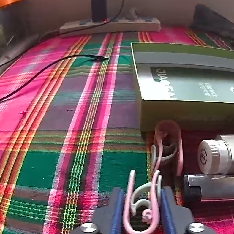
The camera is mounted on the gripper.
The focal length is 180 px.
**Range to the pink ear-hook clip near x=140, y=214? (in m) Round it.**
approx. 0.11 meters

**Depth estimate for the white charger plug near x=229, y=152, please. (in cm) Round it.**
approx. 12 centimeters

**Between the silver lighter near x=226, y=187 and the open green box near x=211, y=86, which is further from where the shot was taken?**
the open green box

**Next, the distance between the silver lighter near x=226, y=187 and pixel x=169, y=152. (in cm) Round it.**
approx. 5 centimeters

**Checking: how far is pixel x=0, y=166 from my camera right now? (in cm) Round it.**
approx. 15 centimeters

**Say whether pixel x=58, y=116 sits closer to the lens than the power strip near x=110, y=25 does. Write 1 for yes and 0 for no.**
1

